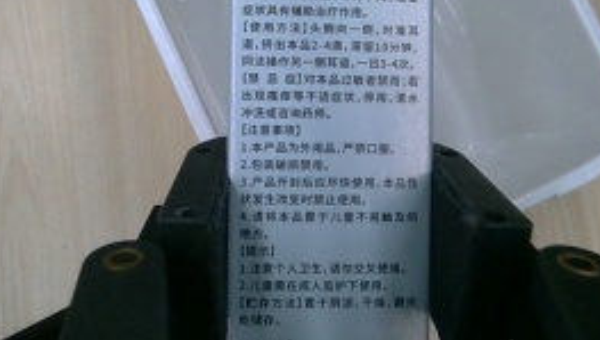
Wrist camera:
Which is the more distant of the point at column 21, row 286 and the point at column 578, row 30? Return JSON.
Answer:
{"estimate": "point at column 21, row 286"}
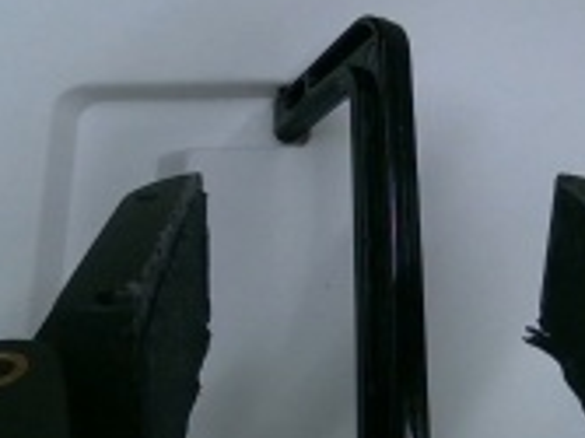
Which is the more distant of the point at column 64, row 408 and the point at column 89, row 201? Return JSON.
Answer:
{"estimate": "point at column 89, row 201"}
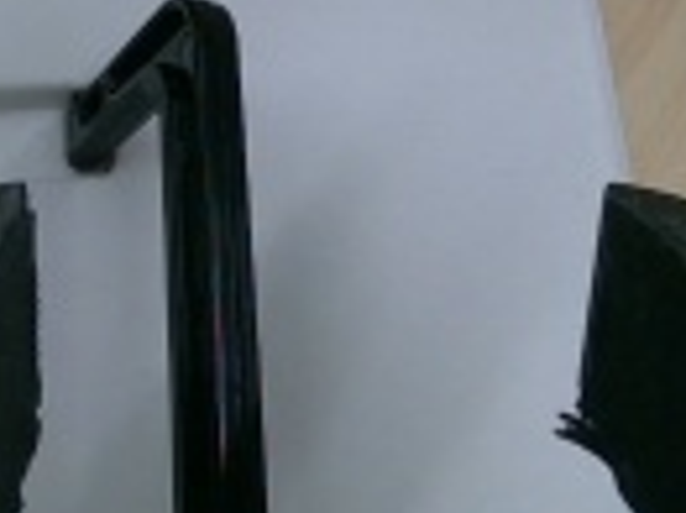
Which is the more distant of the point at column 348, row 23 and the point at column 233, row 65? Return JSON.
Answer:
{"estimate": "point at column 348, row 23"}
